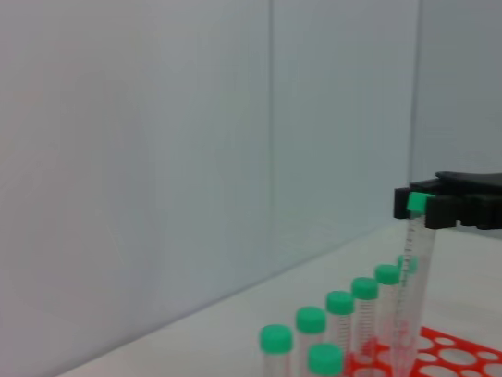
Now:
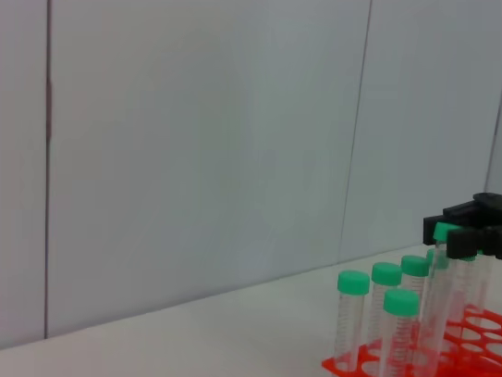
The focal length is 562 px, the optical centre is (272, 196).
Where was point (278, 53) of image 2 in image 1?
[184, 74]
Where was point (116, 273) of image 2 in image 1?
[29, 335]
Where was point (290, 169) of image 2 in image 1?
[212, 192]
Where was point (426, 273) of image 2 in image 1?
[352, 310]
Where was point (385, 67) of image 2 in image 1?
[301, 72]
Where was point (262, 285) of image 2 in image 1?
[195, 315]
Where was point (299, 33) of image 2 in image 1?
[204, 51]
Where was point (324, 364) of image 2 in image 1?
out of view
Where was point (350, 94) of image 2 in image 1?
[267, 105]
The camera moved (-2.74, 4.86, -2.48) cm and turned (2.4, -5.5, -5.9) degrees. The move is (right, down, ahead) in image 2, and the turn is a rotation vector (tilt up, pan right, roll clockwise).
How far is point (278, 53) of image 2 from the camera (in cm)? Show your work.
In image 1: (184, 74)
Lens distortion: small
Corrected for the turn = (184, 74) rotated by (-2.4, 5.5, 5.9) degrees = (251, 94)
Disparity in y = 94 - 53 = 41 px
Pixels from centre = 94 - 196 = -102 px
Depth = (focal length * move down - pixels from centre * move ahead) / disparity = (562 * 4.86 - (-102) * (-2.48)) / 41 = (2731.32 - 252.96) / 41 = 2478.36 / 41 = 60.4 cm
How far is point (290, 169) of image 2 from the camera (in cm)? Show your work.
In image 1: (212, 192)
Lens distortion: small
Corrected for the turn = (212, 192) rotated by (-2.4, 5.5, 5.9) degrees = (266, 212)
Disparity in y = 212 - 169 = 43 px
Pixels from centre = 212 - 196 = 16 px
Depth = (focal length * move down - pixels from centre * move ahead) / disparity = (562 * 4.86 - 16 * (-2.48)) / 43 = (2731.32 - (-39.68)) / 43 = 2771 / 43 = 64.4 cm
